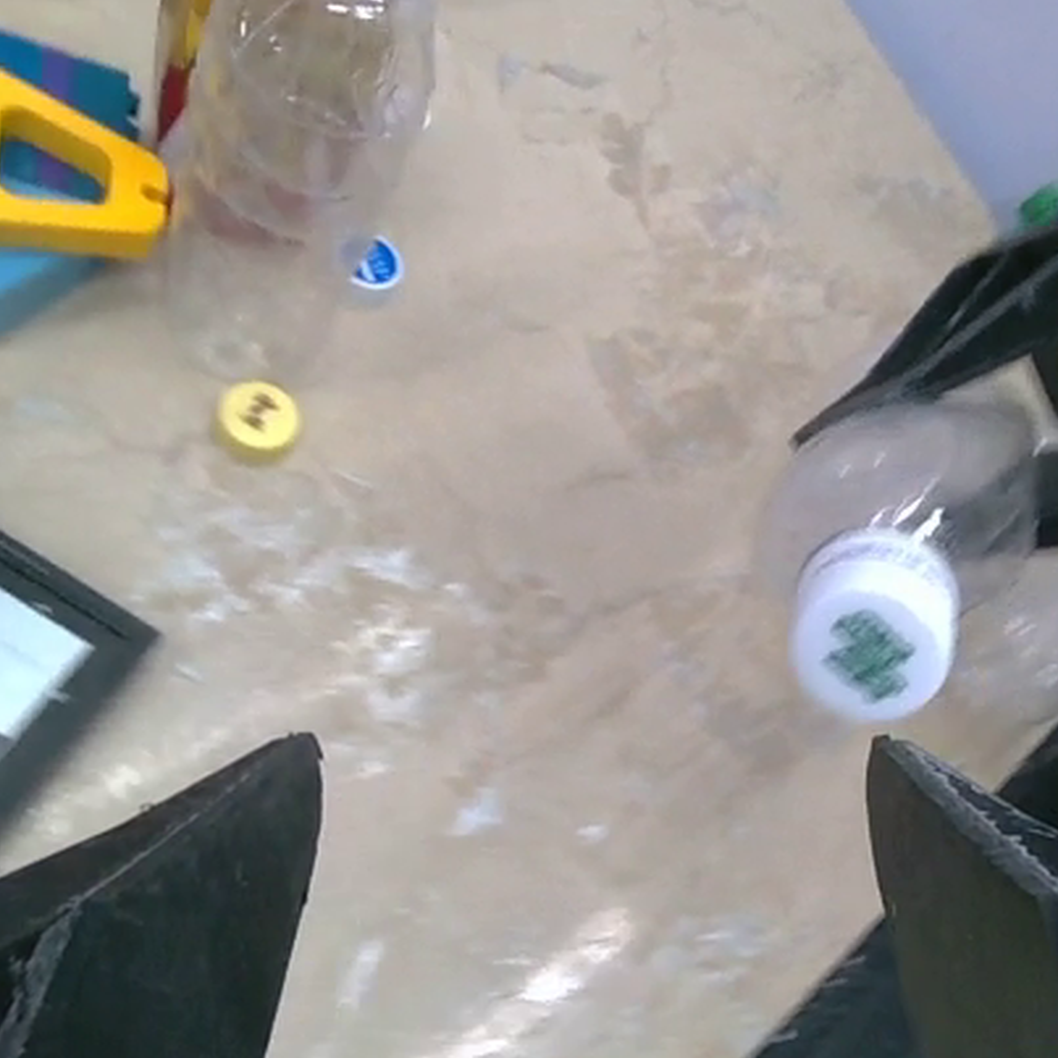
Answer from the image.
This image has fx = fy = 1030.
Under the rule 'ignore the white cap @ (872, 647) unless it is the farther of it and the yellow cap @ (258, 423) from the lens', is the white cap @ (872, 647) ignored?
Answer:
Yes
If a robot told to pick up whichever of the bottle @ (311, 72) or the white cap @ (872, 647) is on the right grabbed the wrong one, which did it grab?
Answer:
The bottle
Starting at the bottle @ (311, 72) and applying the offset to the white cap @ (872, 647) twice, on which side of the white cap @ (872, 647) do you land, left or right?
Answer:
Right
Could the gripper sweep through the whole right half of the photo and hit the yellow cap @ (258, 423)?
Answer:
No
If the photo were rotated 90 degrees clockwise, which would be further right: the bottle @ (311, 72) or the yellow cap @ (258, 423)?
Answer:
The bottle
If the yellow cap @ (258, 423) were pushed sideways toward the image's middle, would it go left or right?
Answer:
Right
